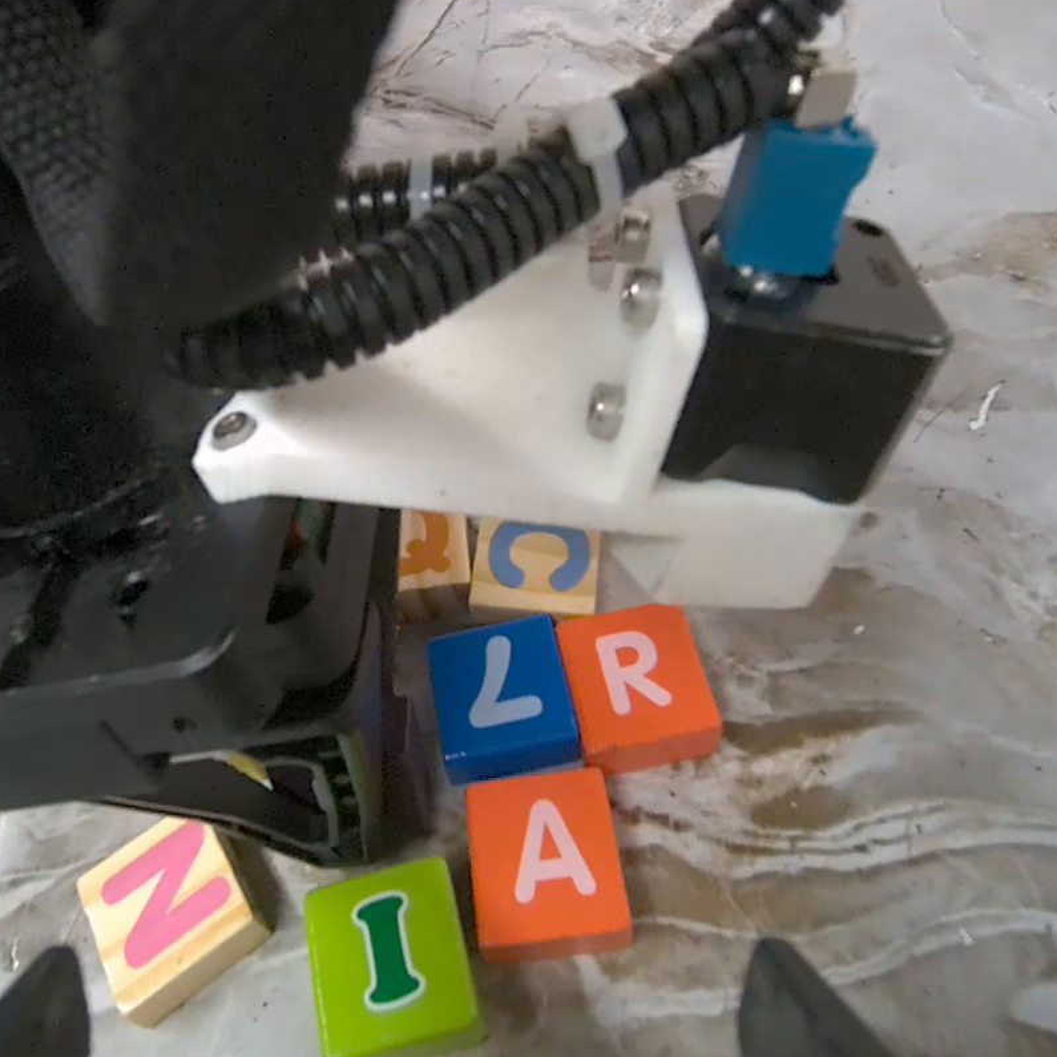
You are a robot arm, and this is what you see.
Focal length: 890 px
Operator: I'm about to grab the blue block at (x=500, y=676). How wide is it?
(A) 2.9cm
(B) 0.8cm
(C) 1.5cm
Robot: A
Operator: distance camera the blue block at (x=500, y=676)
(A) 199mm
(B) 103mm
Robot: A
